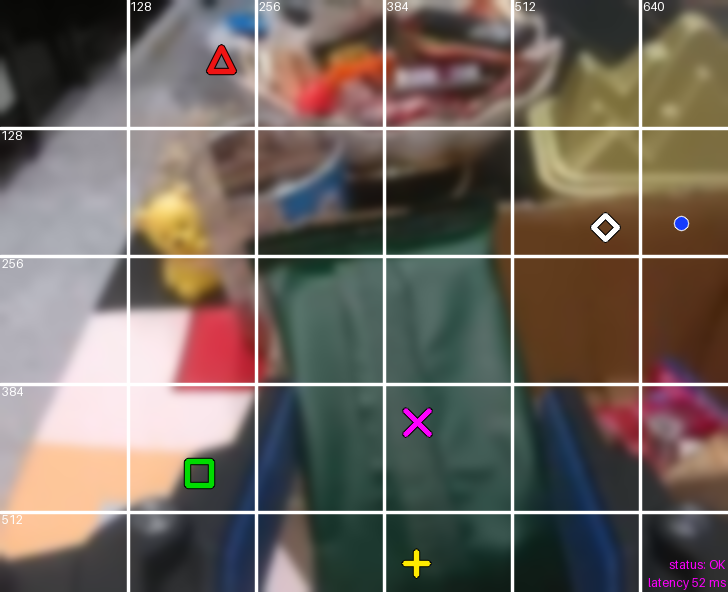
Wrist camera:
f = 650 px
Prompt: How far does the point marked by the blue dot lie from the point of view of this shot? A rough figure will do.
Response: Looks like 29 cm.

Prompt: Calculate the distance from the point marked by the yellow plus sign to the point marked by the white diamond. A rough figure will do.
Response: I get 23 cm.

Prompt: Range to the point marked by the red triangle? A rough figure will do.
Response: 57 cm, roughly.

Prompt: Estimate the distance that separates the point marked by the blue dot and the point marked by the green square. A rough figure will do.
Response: About 27 cm apart.

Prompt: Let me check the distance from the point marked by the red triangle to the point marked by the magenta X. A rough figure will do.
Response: 54 cm

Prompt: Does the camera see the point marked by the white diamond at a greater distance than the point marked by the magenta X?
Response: Yes

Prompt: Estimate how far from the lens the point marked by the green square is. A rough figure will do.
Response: About 9 cm.

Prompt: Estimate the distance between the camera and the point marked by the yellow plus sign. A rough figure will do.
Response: It's 11 cm away.

